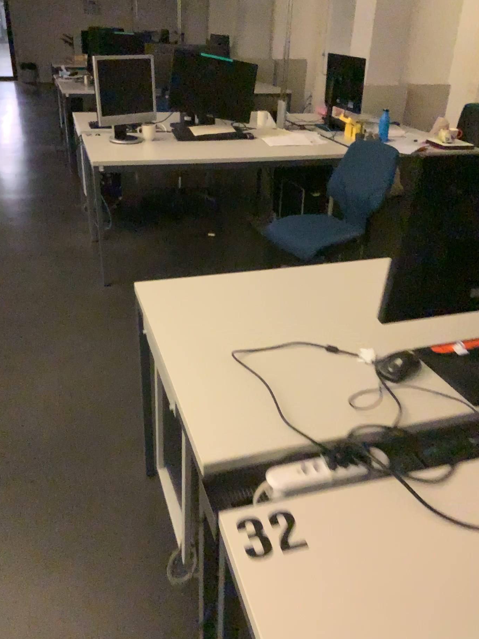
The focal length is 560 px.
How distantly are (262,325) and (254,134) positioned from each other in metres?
2.65

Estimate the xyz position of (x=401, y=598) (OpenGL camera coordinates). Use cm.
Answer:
(22, -38, -77)

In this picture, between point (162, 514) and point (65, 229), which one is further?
point (65, 229)

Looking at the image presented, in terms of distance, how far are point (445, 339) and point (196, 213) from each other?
3.38 m

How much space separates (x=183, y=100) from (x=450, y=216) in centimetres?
290

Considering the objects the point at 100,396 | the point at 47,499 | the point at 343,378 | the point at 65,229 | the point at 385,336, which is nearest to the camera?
the point at 343,378

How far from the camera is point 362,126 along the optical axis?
408cm

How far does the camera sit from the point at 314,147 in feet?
11.7

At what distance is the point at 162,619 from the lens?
4.94 feet

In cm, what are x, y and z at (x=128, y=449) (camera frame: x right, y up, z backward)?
(-41, -48, -209)

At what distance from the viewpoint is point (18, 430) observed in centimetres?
217

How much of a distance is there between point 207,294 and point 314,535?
863mm

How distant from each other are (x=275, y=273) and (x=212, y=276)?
0.19 meters

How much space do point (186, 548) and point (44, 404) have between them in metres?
1.06

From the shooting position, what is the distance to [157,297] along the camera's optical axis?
1.57 m

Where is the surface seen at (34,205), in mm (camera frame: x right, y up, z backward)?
(-1698, 945, -4633)

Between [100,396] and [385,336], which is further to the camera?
[100,396]

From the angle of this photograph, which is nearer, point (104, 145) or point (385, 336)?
point (385, 336)

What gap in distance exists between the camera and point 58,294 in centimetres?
320

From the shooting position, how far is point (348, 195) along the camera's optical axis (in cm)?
317

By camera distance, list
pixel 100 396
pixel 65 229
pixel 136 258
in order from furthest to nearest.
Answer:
pixel 65 229 → pixel 136 258 → pixel 100 396

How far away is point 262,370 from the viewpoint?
1.26 metres

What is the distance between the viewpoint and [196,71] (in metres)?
3.53
